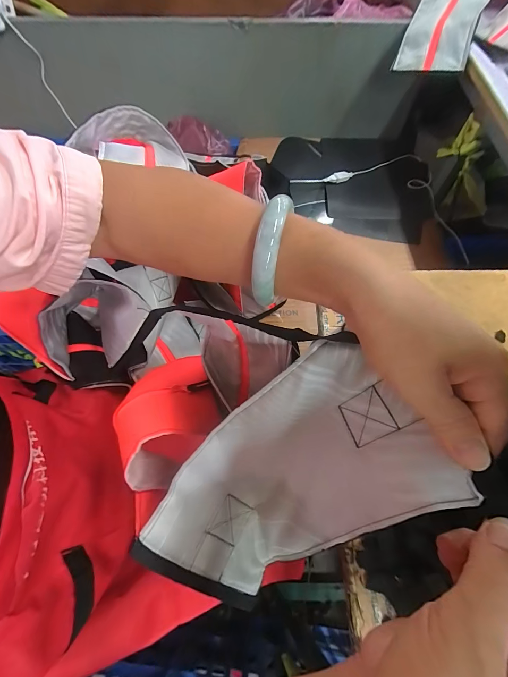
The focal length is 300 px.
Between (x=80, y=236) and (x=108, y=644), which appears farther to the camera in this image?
(x=108, y=644)

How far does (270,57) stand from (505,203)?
29.28 inches

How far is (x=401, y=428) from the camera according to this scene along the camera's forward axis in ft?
0.655

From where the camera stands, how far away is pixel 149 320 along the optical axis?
33.0 centimetres

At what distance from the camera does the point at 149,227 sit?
8.51 inches

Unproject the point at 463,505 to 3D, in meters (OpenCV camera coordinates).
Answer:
(0.111, 0.089, 0.162)

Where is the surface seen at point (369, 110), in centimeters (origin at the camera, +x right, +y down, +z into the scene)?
(30.4, -60.0, 80.1)

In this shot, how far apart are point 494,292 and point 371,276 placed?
0.289 metres

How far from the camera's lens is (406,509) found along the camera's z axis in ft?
0.582

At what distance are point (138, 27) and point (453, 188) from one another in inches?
31.53

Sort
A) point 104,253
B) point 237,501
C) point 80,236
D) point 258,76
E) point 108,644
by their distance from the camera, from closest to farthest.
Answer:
1. point 80,236
2. point 104,253
3. point 237,501
4. point 108,644
5. point 258,76

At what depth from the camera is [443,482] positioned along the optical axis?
0.553ft

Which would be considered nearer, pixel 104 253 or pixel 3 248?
pixel 3 248

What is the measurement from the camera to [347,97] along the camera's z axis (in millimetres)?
938

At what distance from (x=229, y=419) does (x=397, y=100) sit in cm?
94.4

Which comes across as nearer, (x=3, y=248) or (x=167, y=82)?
(x=3, y=248)

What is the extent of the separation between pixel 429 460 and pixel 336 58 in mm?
1007

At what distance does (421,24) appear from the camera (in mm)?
639

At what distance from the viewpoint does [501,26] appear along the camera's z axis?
61.2 cm

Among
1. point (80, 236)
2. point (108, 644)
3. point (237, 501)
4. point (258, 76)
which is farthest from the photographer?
point (258, 76)

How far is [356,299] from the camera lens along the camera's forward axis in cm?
16.6

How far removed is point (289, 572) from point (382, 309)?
17.58 inches

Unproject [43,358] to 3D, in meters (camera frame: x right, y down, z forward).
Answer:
(-0.257, 0.024, 0.372)
